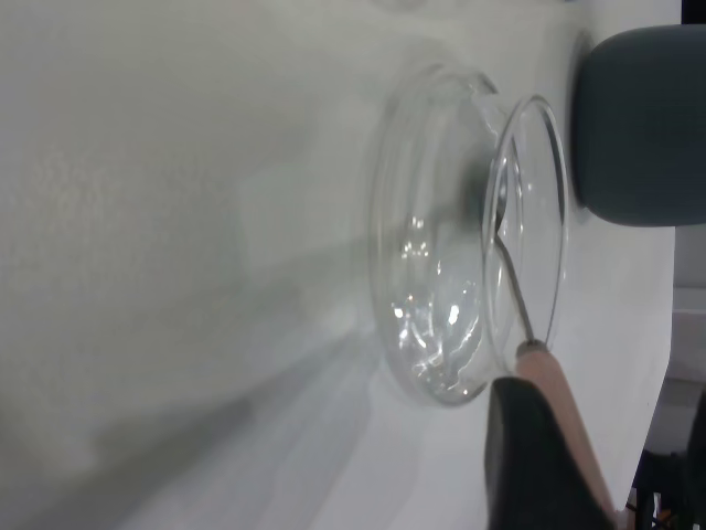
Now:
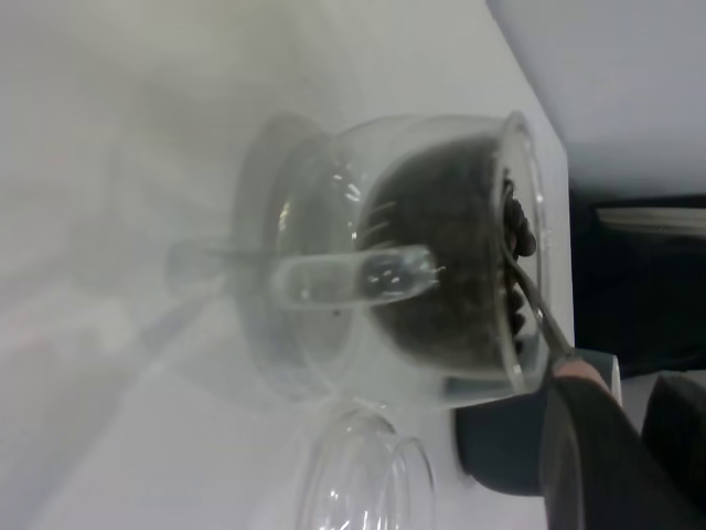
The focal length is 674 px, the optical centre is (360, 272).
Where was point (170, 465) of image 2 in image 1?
[132, 42]
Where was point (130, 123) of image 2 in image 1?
out of view
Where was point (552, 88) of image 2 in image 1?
out of view
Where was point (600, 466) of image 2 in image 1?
on the gripper
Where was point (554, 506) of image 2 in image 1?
on the gripper
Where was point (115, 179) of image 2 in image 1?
out of view
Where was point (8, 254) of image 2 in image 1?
out of view
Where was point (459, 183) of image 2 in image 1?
out of view
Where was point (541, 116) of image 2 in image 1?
out of view
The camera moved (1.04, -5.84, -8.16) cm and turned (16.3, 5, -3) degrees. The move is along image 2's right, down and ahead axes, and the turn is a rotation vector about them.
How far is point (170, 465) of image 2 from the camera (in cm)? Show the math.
Match in image 1: (132, 42)
Lens distortion: small
Without the rotation = (132, 42) rotated by (-16.3, -5, 3) degrees = (86, 225)
Parallax in y = 225 - 465 = -240 px
Pixels from centre = 225 - 272 = -47 px
Depth = (focal length * move down - pixels from centre * move ahead) / parallax = (674 * (-5.84) - (-47) * (-8.16)) / (-240) = (-3936.16 - 383.52) / (-240) = -4319.68 / (-240) = 18.0 cm
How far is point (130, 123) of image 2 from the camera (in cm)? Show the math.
Match in image 1: out of view, so can't triangulate
Estimated depth ~ 17.3 cm
